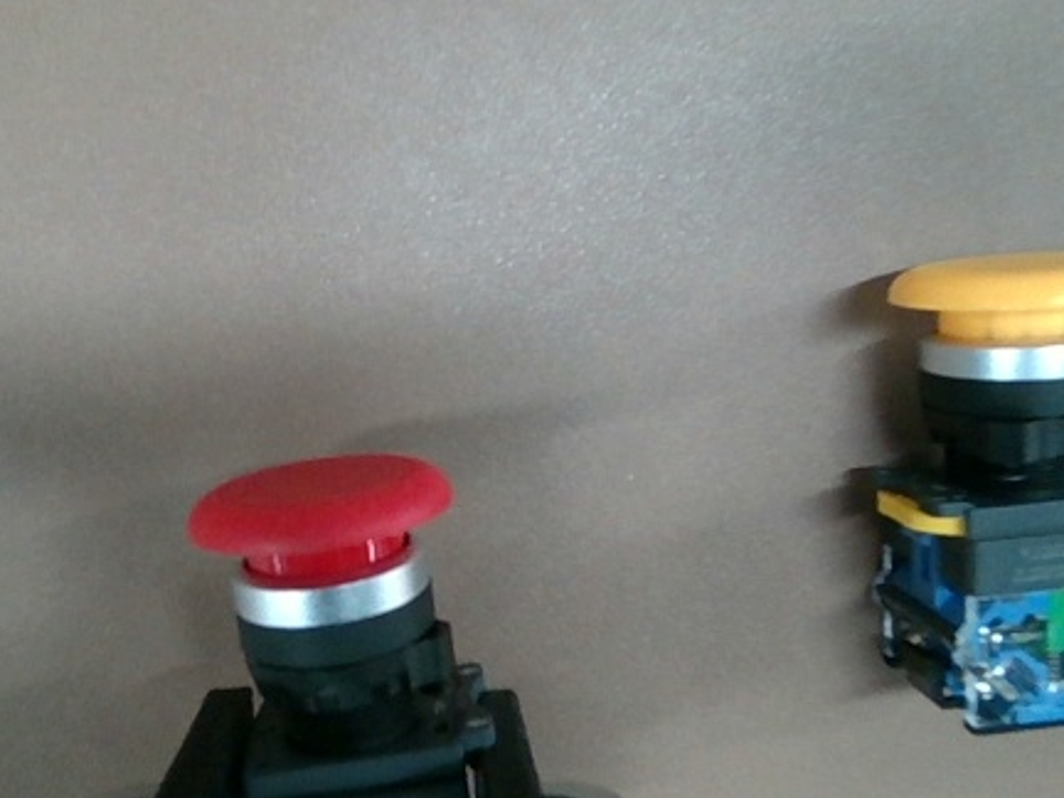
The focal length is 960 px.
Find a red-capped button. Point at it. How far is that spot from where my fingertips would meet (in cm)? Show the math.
Where the fingertips would meet: at (361, 740), depth: about 16.4 cm
Red-capped button: at (316, 523), depth: about 12.7 cm
Forward = object depth - fingertip depth = 12.7 - 16.4 = -3.7 cm
Right of the fingertips: about -0.4 cm
Down from the fingertips: about -4.2 cm
Distance = sqrt(forward^2 + right^2 + down^2) = sqrt((-3.7)^2 + (-0.4)^2 + (-4.2)^2) = 5.6 cm
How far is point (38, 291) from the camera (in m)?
0.167
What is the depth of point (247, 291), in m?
0.169
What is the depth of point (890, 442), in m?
0.179
